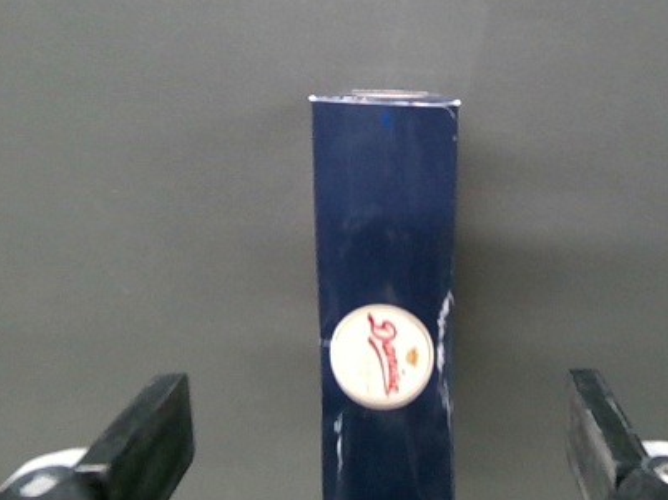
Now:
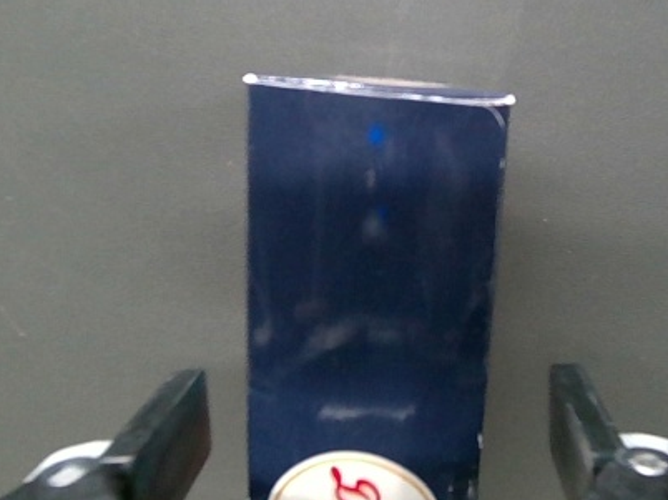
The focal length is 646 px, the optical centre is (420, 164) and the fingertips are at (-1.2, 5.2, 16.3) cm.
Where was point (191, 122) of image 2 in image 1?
[245, 127]
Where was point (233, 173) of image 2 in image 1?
[277, 163]
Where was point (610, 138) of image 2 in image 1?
[552, 125]
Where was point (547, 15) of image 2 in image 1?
[501, 38]
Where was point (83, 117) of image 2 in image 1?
[166, 128]
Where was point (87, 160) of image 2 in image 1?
[170, 160]
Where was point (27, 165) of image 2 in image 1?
[127, 166]
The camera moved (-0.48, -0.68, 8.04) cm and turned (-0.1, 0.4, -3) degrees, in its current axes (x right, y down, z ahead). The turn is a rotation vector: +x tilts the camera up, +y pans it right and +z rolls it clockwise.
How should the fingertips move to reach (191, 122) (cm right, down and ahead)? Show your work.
Same point in image 1: (245, 127)
Lens distortion: small
Without the rotation = (245, 127) rotated by (0.1, -0.4, 3) degrees = (242, 117)
Disparity in x = 242 - 191 = 51 px
Pixels from centre = 242 - 420 = -178 px
Depth = (focal length × move right - pixels from centre × move ahead) / disparity = (646 × (-0.48) - (-178) × 8.04) / 51 = (-310.08 - (-1431.12)) / 51 = 1121.04 / 51 = 22.0 cm
Right of the camera = (x - centre x) × depth / focal length = (191 - 420) × 22.0 / 646 = -7.8 cm
Down from the camera = (y - centre y) × depth / focal length = (122 - 164) × 22.0 / 646 = -1.4 cm
Offset = (right, down, depth) - fingertips = (-7.8, -1.4, 22.0) - (-1.2, 5.2, 16.3) = (-6.6, -6.6, 5.7) cm
Is that point where the fingertips would close? no
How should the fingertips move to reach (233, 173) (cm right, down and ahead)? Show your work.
Same point in image 1: (277, 163)
Lens distortion: small
Without the rotation = (277, 163) rotated by (0.1, -0.4, 3) degrees = (273, 154)
Disparity in x = 273 - 233 = 40 px
Pixels from centre = 273 - 420 = -147 px
Depth = (focal length × move right - pixels from centre × move ahead) / disparity = (646 × (-0.48) - (-147) × 8.04) / 40 = (-310.08 - (-1181.88)) / 40 = 871.8 / 40 = 21.8 cm
Right of the camera = (x - centre x) × depth / focal length = (233 - 420) × 21.8 / 646 = -6.3 cm
Down from the camera = (y - centre y) × depth / focal length = (173 - 164) × 21.8 / 646 = 0.3 cm
Offset = (right, down, depth) - fingertips = (-6.3, 0.3, 21.8) - (-1.2, 5.2, 16.3) = (-5.1, -4.9, 5.5) cm
Is that point where the fingertips would close? no
